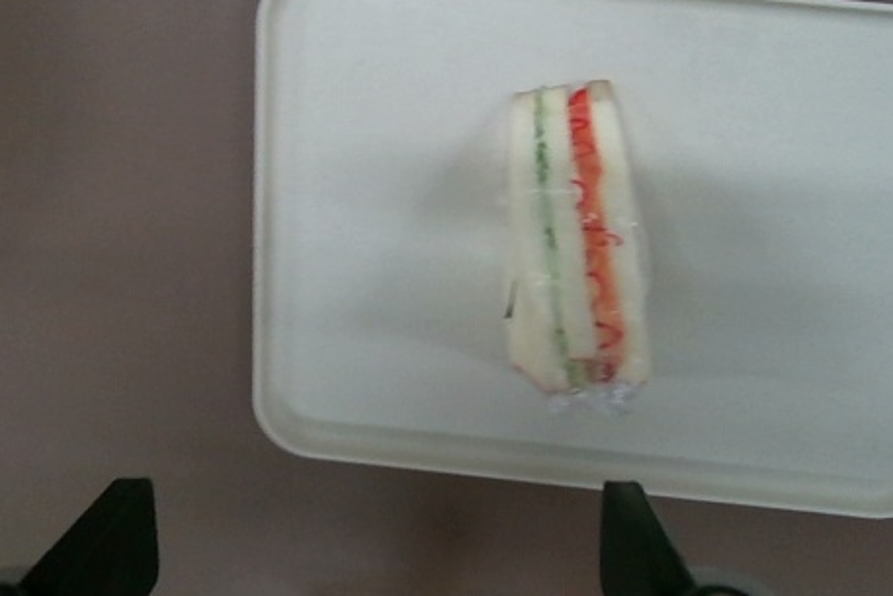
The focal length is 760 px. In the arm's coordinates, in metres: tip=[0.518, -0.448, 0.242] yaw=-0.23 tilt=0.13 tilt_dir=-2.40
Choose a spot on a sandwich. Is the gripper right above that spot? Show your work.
Sandwich: at (575, 245)
Where the gripper would land: (448, 225)
Error right in the picture ≈ 0.056 m
Error up in the picture ≈ 0.010 m, after correcting for the viewing angle (in raw pixels, the point is below the landing spot)
Picture right, in the arm's axes = (cos(yaw), sin(yaw)) = (cos(-0.23), sin(-0.23)) = (0.974, -0.228)
Picture up, in the arm's axes = (-sin(yaw), cos(yaw)) = (0.228, 0.974)
Move = error right * picture right + error up * picture up = 0.056 * (0.974, -0.228) + 0.010 * (0.228, 0.974) = (0.057, -0.003) m
New position = tip + move = (0.518, -0.448) + (0.057, -0.003) = (0.575, -0.451) m
Distance to move = sqrt(0.057^2 + (-0.003)^2) = 0.057 m
Lined up (within 0.02 m)? 0.057 >= 0.02, so no
